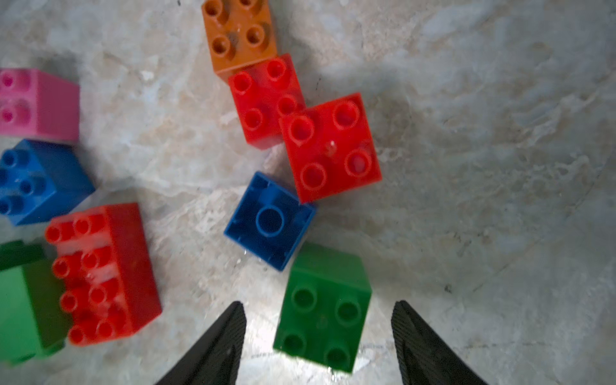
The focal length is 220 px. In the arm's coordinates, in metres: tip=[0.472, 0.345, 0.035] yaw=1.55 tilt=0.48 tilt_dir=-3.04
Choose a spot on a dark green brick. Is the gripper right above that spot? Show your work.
Dark green brick: at (324, 330)
Going straight down, the gripper lands at: (315, 313)
Gap right in the image ≈ 0.005 m
Gap up in the image ≈ 0.002 m
Image right, in the arm's axes = (cos(yaw), sin(yaw)) = (cos(1.55), sin(1.55)) = (0.021, 1.000)
Image up, in the arm's axes = (-sin(yaw), cos(yaw)) = (-1.000, 0.021)
Move = gap right · image right + gap up · image up = 0.005 · (0.021, 1.000) + 0.002 · (-1.000, 0.021) = (-0.002, 0.005) m
New position = tip + move = (0.472, 0.345) + (-0.002, 0.005) = (0.470, 0.350) m
Length of the move = √((-0.002)² + 0.005²) = 0.005 m
Lined up (within 0.02 m)? 0.005 < 0.02, so yes
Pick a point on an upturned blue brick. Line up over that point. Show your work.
Upturned blue brick: at (269, 220)
Going straight down, the gripper lands at: (315, 313)
Gap right in the image ≈ -0.022 m
Gap up in the image ≈ 0.038 m
Image right, in the arm's axes = (cos(yaw), sin(yaw)) = (cos(1.55), sin(1.55)) = (0.021, 1.000)
Image up, in the arm's axes = (-sin(yaw), cos(yaw)) = (-1.000, 0.021)
Move = gap right · image right + gap up · image up = -0.022 · (0.021, 1.000) + 0.038 · (-1.000, 0.021) = (-0.038, -0.021) m
New position = tip + move = (0.472, 0.345) + (-0.038, -0.021) = (0.434, 0.324) m
Length of the move = √((-0.038)² + (-0.021)²) = 0.043 m
Already lined up (within 0.02 m)? 0.043 ≥ 0.02, so no
